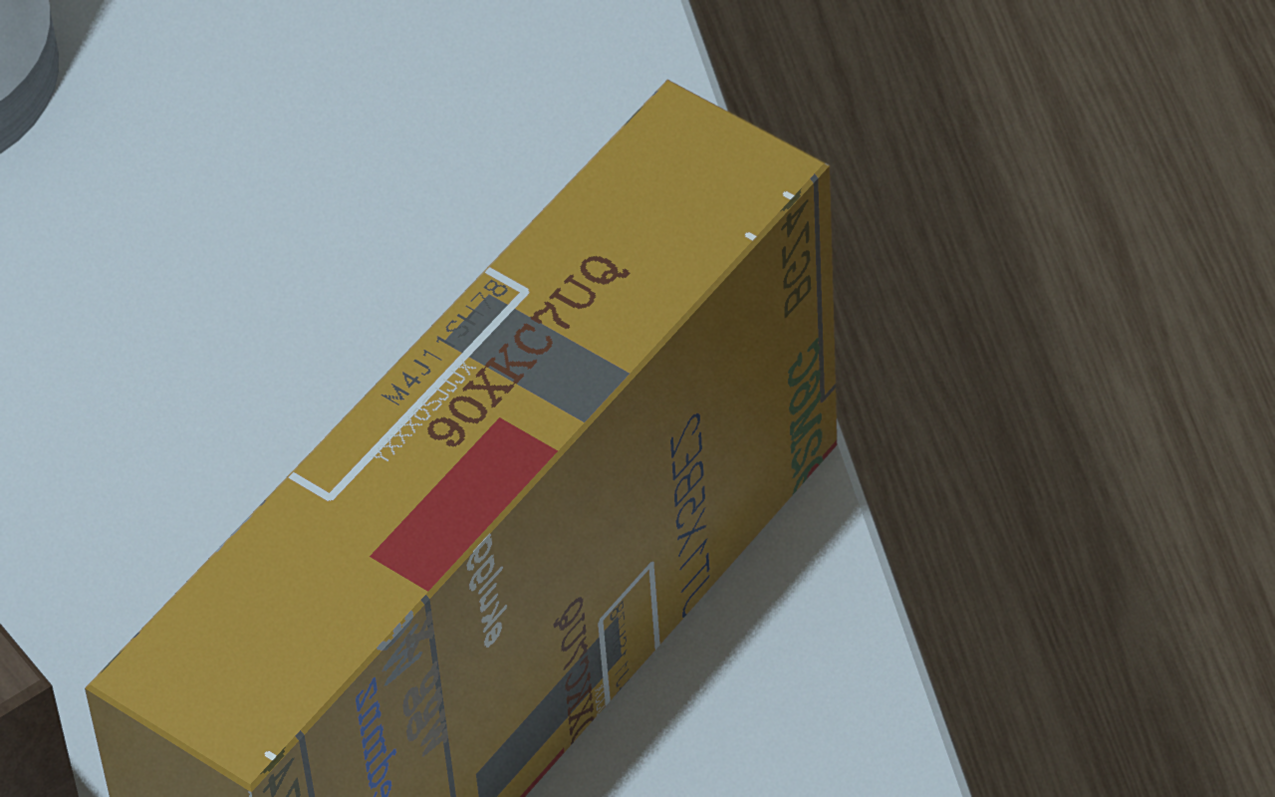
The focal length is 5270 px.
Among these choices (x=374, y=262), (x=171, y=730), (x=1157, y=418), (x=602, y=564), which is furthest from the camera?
(x=1157, y=418)

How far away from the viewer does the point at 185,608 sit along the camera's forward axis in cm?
92.8

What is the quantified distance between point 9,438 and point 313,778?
0.169 m

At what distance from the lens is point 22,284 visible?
108.9 centimetres

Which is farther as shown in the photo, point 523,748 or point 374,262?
point 374,262

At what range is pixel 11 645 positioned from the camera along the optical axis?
0.964 meters

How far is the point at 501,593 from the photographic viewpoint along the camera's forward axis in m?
0.952

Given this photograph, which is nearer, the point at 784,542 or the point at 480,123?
the point at 784,542

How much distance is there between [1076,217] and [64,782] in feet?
3.607

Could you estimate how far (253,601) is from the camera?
0.928 m

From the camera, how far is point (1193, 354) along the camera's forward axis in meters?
1.995

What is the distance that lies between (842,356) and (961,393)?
0.049 meters

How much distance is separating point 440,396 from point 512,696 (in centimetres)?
6.2

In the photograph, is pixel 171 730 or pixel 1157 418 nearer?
pixel 171 730

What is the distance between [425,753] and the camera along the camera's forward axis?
95.7 centimetres

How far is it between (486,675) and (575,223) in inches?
3.38

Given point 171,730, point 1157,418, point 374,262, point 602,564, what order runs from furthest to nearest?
point 1157,418 → point 374,262 → point 602,564 → point 171,730

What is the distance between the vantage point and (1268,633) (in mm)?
1915

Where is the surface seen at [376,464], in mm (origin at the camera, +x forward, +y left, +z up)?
(945, 47, -12)

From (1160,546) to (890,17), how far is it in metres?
0.280

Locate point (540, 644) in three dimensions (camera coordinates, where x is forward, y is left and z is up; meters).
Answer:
(0.977, 0.018, -0.045)

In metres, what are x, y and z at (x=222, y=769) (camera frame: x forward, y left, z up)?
(0.907, 0.071, -0.064)

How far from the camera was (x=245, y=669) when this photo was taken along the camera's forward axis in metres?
0.919
